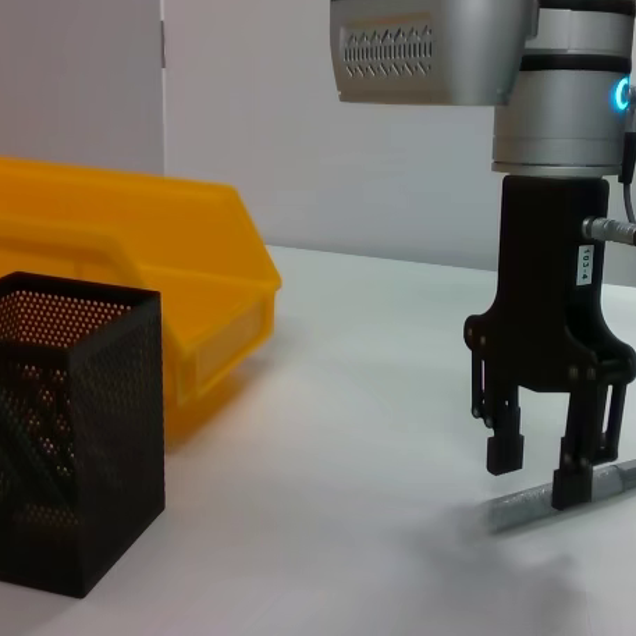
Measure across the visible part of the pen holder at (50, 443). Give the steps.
Real span ≈ 13.4 cm
Opposite edges: (64, 279), (64, 594)
Apparent span = 594 − 279 = 315 px
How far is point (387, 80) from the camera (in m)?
0.310
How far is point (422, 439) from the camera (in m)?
0.494
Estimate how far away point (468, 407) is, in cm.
53.8
